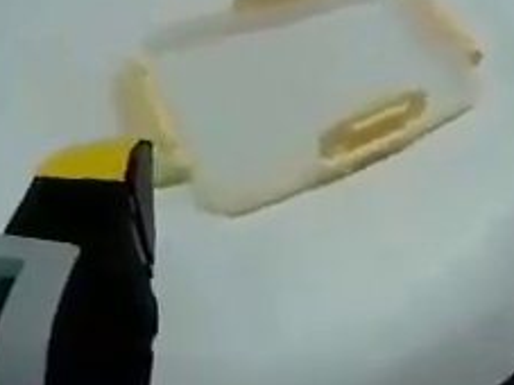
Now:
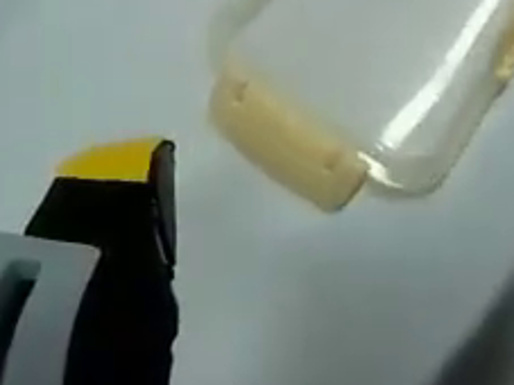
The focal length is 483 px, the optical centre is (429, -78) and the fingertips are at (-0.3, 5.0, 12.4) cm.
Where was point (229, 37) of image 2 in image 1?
[155, 53]
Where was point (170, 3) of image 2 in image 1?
[132, 7]
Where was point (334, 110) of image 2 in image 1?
[194, 126]
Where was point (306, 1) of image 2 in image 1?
[222, 53]
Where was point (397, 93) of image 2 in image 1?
[241, 142]
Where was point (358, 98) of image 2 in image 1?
[214, 132]
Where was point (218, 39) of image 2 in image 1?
[147, 43]
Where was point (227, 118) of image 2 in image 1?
[120, 86]
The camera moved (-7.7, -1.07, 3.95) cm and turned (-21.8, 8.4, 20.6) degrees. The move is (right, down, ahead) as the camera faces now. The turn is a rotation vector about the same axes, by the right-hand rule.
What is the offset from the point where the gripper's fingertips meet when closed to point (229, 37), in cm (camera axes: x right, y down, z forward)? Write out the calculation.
In image 1: (155, 53)
Lens distortion: too large to triangulate
Depth by eye ≈ 18.1 cm
Right of the camera ≈ -8.2 cm
Down from the camera ≈ 4.7 cm
Offset = (right, down, depth) - fingertips = (-8.2, 4.7, 18.1) - (-0.3, 5.0, 12.4) = (-7.9, -0.3, 5.7) cm
Between the fingers? no
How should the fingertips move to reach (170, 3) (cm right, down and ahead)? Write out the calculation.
In image 1: (132, 7)
Lens distortion: too large to triangulate
Depth by eye ≈ 18.5 cm
Right of the camera ≈ -11.2 cm
Down from the camera ≈ 3.5 cm
Offset = (right, down, depth) - fingertips = (-11.2, 3.5, 18.5) - (-0.3, 5.0, 12.4) = (-10.9, -1.5, 6.1) cm
Between the fingers? no
